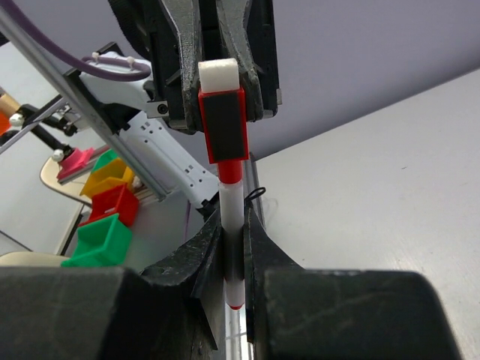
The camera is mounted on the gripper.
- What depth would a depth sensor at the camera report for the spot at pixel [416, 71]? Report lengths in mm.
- Around 751 mm.
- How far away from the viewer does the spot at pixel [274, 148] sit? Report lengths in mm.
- Somewhere near 866 mm.
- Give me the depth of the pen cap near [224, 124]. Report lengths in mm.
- About 89 mm from the camera.
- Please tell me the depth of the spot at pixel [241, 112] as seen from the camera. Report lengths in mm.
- 88 mm or so.
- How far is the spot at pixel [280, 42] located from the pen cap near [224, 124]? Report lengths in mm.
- roughly 669 mm
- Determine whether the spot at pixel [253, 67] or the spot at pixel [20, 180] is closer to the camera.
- Closer: the spot at pixel [253, 67]
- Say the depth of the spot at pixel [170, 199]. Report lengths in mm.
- 893 mm or so.
